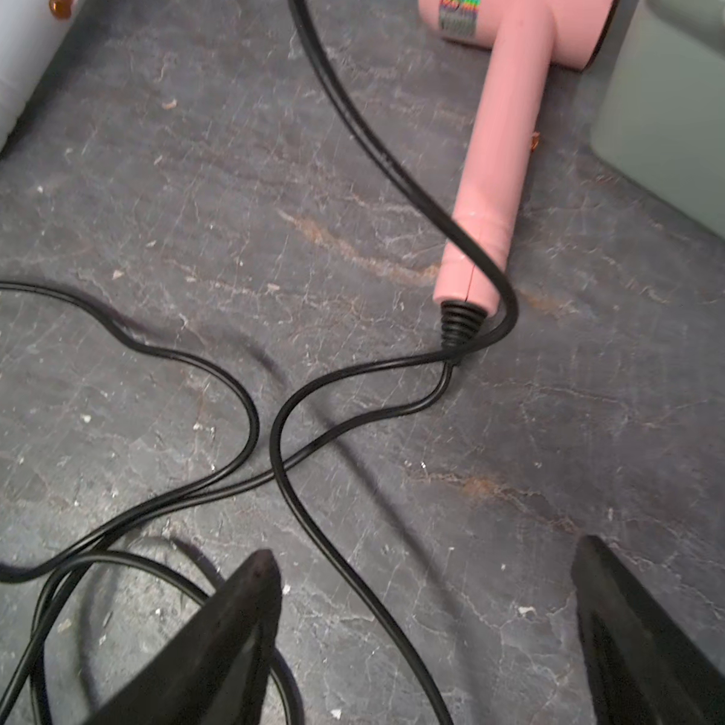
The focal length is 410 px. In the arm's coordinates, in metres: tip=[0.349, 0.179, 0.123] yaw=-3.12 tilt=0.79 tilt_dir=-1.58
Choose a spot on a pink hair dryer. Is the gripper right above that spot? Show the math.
Pink hair dryer: pixel (534, 34)
Going straight down, the gripper lands at: (413, 538)
Error right in the picture ≈ 0.061 m
Error up in the picture ≈ 0.243 m
Picture right, in the arm's axes = (cos(yaw), sin(yaw)) = (cos(-3.12), sin(-3.12)) = (-1.000, -0.022)
Picture up, in the arm's axes = (-sin(yaw), cos(yaw)) = (0.022, -1.000)
Move = error right × picture right + error up × picture up = 0.061 × (-1.000, -0.022) + 0.243 × (0.022, -1.000) = (-0.056, -0.244) m
Target = tip + move = (0.349, 0.179) + (-0.056, -0.244) = (0.293, -0.065) m
Distance to move = √((-0.056)² + (-0.244)²) = 0.250 m
Lined up (within 0.02 m)? 0.250 ≥ 0.02, so no
